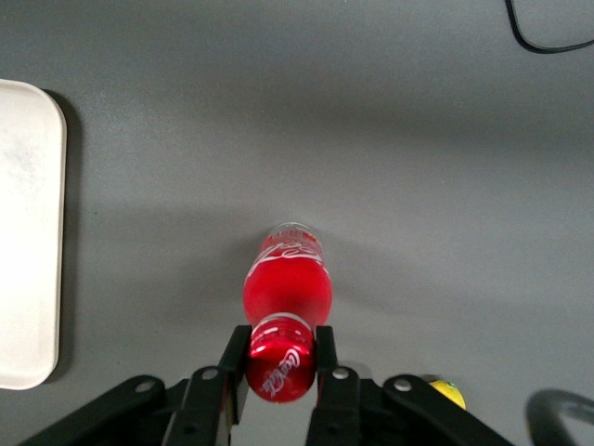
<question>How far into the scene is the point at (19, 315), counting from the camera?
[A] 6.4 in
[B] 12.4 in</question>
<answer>[B] 12.4 in</answer>
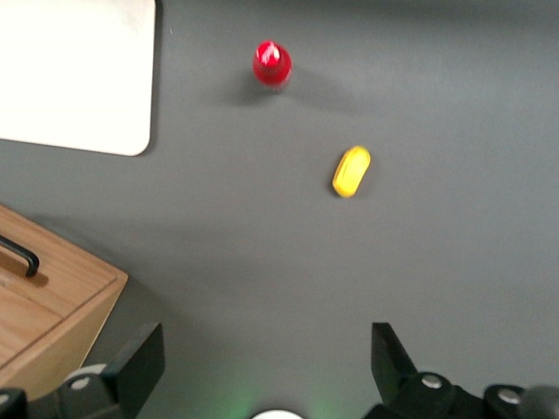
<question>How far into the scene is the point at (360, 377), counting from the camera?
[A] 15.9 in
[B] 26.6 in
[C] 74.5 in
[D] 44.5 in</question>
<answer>[B] 26.6 in</answer>
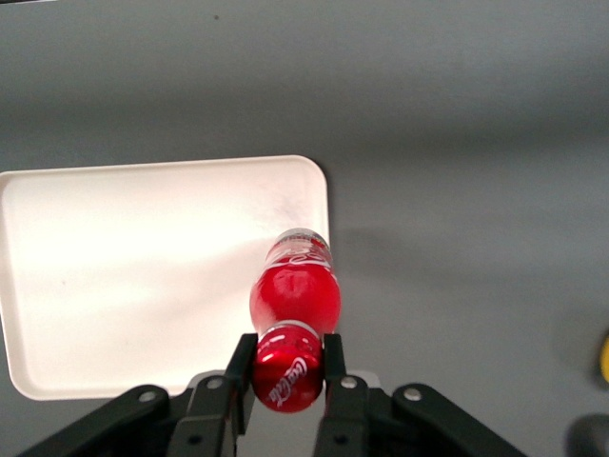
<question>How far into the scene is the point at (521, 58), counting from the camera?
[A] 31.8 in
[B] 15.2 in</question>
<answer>[B] 15.2 in</answer>
